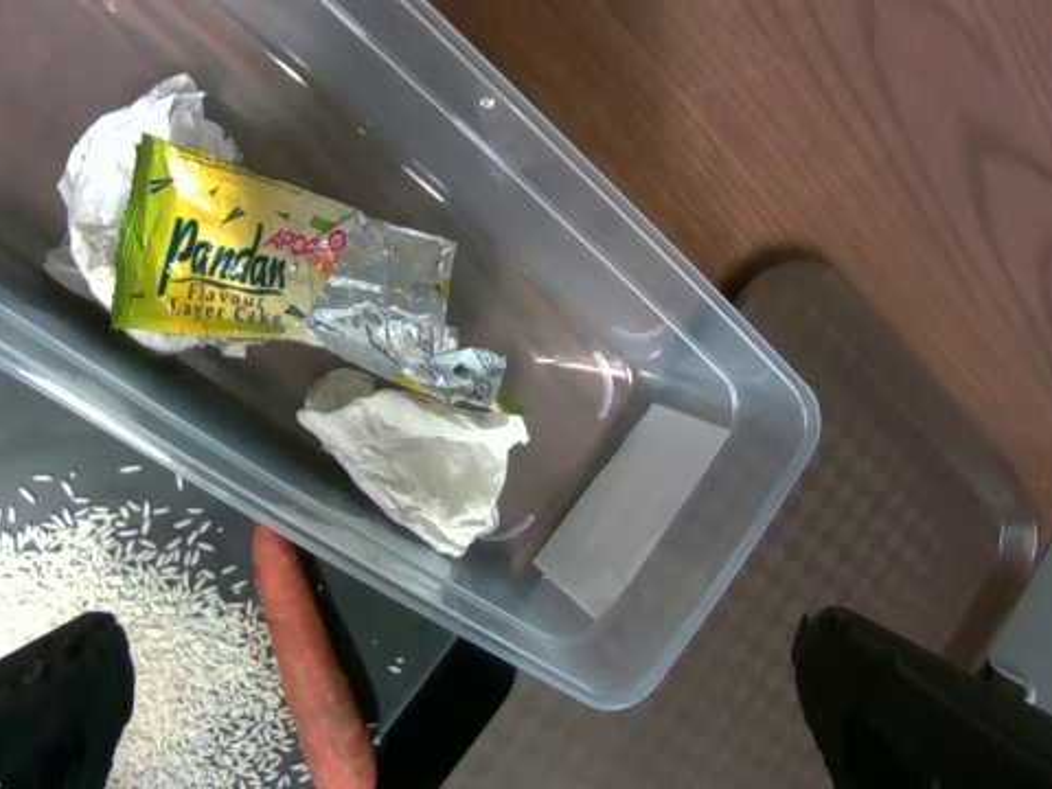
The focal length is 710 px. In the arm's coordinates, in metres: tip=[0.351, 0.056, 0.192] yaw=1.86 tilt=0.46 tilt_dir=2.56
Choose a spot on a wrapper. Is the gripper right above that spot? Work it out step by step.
Wrapper: pixel (268, 253)
Spot straight below the gripper: (276, 403)
Offset right in the image: about -0.005 m
Offset up in the image: about 0.056 m
Image right, in the arm's axes = (cos(yaw), sin(yaw)) = (cos(1.86), sin(1.86)) = (-0.285, 0.958)
Image up, in the arm's axes = (-sin(yaw), cos(yaw)) = (-0.958, -0.285)
Move = offset right * image right + offset up * image up = -0.005 * (-0.285, 0.958) + 0.056 * (-0.958, -0.285) = (-0.052, -0.021) m
Target = tip + move = (0.351, 0.056) + (-0.052, -0.021) = (0.299, 0.035) m
Distance to move = sqrt((-0.052)^2 + (-0.021)^2) = 0.056 m
Lined up (within 0.02 m)? 0.056 >= 0.02, so no
